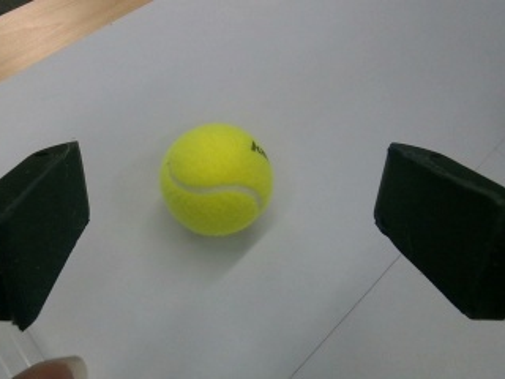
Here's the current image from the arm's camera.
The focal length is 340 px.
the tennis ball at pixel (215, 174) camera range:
17.4 centimeters
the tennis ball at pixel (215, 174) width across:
6.1 centimeters
